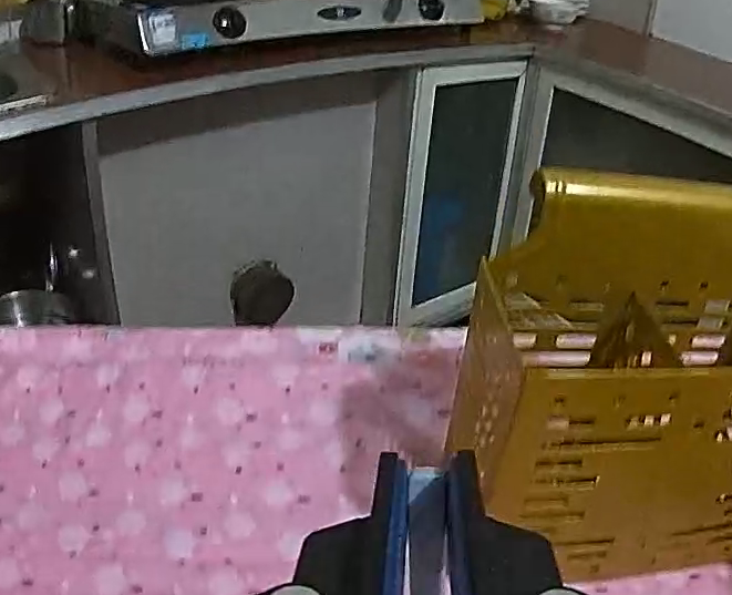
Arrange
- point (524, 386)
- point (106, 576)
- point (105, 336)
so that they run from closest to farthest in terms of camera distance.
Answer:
point (524, 386) → point (106, 576) → point (105, 336)

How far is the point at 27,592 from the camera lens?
0.848ft

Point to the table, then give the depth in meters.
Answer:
[39,488], 0.310 meters

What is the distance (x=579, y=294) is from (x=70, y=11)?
3.934 feet

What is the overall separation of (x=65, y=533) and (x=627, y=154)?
122.8 centimetres

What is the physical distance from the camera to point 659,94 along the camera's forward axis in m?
1.131

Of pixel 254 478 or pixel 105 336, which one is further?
pixel 105 336

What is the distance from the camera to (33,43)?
1.157 meters

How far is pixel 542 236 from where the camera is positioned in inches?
10.81

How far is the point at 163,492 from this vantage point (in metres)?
0.318

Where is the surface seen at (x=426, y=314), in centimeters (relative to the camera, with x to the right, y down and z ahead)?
(13.7, 3.7, 154.4)

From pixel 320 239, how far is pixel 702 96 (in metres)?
0.771

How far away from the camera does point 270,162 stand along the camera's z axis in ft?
3.782

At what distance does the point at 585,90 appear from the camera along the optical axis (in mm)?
1258

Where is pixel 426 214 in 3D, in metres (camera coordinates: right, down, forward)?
(0.124, -0.171, 1.395)

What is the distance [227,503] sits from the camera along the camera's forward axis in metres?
0.318

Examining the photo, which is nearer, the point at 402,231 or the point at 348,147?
the point at 348,147

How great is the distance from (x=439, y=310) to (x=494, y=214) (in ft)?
0.837

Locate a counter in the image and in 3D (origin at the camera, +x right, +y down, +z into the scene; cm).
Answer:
[316,67], at (-8.2, -36.2, 103.6)
